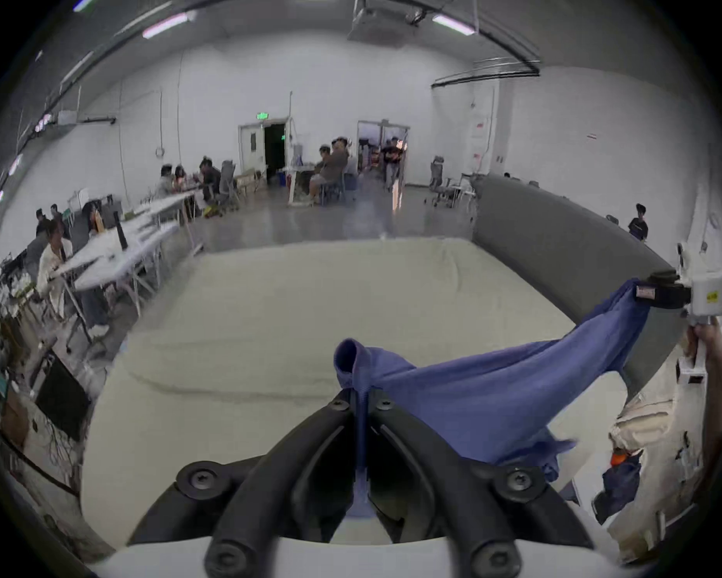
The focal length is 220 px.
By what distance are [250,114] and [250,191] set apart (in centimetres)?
234.0

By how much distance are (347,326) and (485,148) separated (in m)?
8.149

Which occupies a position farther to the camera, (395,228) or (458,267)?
(395,228)

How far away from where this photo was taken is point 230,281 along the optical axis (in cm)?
90.8

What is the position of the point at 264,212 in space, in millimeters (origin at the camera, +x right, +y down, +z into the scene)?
(-1776, -1422, 3707)

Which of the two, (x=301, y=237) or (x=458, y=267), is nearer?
(x=458, y=267)

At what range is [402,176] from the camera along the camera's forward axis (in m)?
6.771

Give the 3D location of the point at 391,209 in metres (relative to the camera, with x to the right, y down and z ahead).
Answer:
(0.589, -1.545, 4.128)

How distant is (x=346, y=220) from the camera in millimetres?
3376

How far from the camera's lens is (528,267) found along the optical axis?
3.362 ft

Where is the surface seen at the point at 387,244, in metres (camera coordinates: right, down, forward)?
(0.158, -0.268, 1.309)

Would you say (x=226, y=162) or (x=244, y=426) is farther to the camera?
(x=226, y=162)

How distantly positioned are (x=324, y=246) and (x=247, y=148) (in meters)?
6.151

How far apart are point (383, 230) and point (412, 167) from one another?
501.1cm

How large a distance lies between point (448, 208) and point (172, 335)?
536.5 cm

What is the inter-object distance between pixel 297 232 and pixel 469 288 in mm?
2467

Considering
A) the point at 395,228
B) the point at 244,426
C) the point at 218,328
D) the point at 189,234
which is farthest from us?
the point at 395,228

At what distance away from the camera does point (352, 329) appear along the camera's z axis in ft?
2.325

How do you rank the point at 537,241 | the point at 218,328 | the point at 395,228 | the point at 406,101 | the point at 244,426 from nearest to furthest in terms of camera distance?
1. the point at 244,426
2. the point at 218,328
3. the point at 537,241
4. the point at 395,228
5. the point at 406,101

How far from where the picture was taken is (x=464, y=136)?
6.172m

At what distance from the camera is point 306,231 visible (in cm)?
290.7

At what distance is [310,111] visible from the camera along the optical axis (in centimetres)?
488.7

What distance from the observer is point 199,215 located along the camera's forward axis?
142.32 inches
